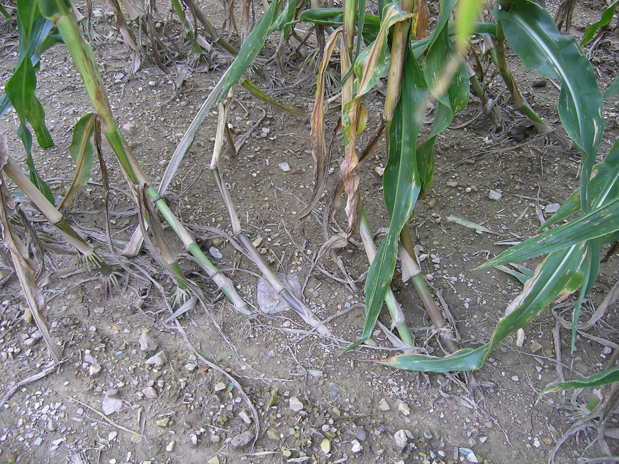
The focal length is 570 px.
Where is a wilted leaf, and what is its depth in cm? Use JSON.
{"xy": [81, 157], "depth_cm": 112.6}
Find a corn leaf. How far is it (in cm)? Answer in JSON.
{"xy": [395, 189], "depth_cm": 103.3}
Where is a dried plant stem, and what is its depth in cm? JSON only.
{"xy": [245, 240], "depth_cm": 122.9}
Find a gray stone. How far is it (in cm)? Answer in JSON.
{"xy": [273, 297], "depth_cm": 122.2}
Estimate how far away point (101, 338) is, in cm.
115.5
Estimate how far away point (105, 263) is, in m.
1.193
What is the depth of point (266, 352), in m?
1.152
